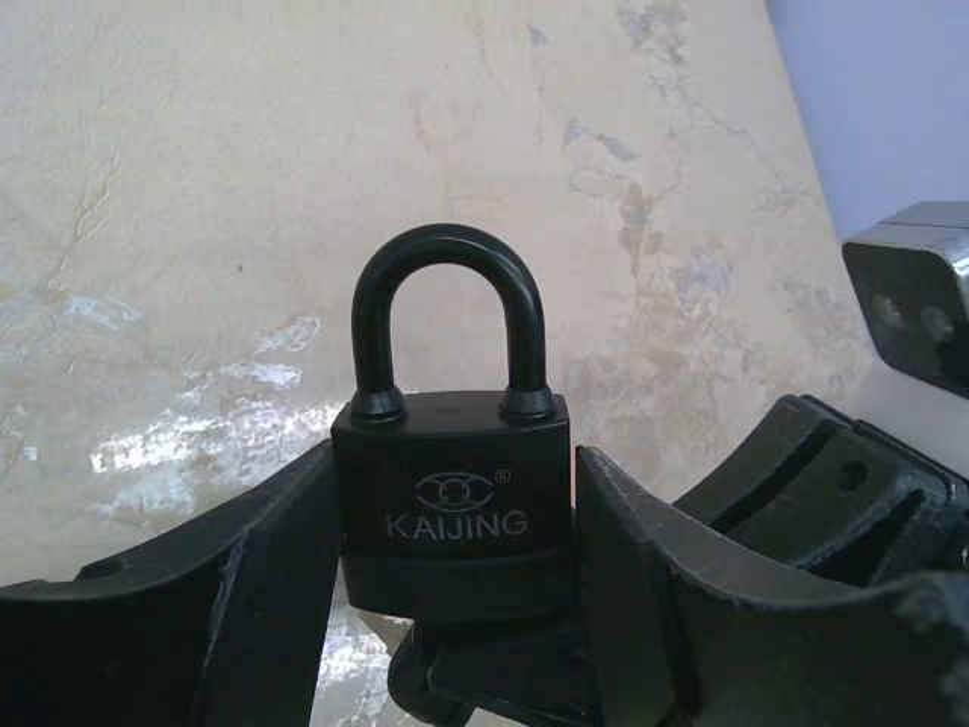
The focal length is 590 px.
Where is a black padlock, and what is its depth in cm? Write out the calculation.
Location: (456, 477)
Edge pixels: (437, 224), (462, 620)
Apparent span = √((462 - 437)² + (620 - 224)²) = 397 px
True span ≈ 8.6 cm
Depth = focal length × true span / apparent span = 590 × 8.6 / 397 = 12.8 cm
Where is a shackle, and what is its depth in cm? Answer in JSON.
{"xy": [462, 246], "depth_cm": 12.0}
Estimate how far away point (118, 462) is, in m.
0.223
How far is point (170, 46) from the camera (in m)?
0.268
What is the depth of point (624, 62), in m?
0.453
